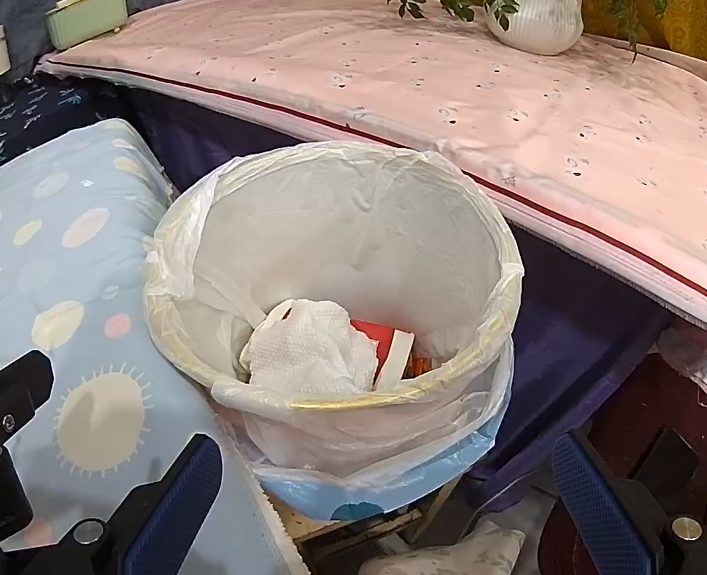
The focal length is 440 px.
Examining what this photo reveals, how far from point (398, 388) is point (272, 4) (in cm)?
92.5

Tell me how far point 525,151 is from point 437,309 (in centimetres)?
16.3

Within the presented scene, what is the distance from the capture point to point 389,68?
472 millimetres

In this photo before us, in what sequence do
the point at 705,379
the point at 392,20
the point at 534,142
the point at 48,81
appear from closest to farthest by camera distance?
the point at 705,379
the point at 534,142
the point at 392,20
the point at 48,81

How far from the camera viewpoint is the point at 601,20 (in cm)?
64.9

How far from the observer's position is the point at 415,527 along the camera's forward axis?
27.73 inches

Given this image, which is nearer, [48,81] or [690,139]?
[690,139]

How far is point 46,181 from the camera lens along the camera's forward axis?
391 millimetres

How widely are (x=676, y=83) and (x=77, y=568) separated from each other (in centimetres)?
89.0

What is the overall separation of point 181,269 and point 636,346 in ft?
1.67

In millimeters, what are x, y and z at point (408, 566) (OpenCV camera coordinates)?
(46, 252, 341)

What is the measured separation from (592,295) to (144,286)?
48.3 cm

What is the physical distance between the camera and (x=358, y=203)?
0.39 meters

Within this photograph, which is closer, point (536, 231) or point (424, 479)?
point (424, 479)

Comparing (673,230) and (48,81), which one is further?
(48,81)

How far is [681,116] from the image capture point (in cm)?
46.2

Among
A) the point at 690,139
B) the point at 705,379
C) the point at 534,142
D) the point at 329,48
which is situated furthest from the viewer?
the point at 329,48

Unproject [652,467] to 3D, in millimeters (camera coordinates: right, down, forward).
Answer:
(367, 218, 418)

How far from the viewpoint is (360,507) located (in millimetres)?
247

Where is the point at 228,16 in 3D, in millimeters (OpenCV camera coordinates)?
(-258, -544, 739)

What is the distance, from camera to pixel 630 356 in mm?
477

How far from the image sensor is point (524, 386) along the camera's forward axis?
0.64m

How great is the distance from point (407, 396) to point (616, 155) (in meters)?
0.32
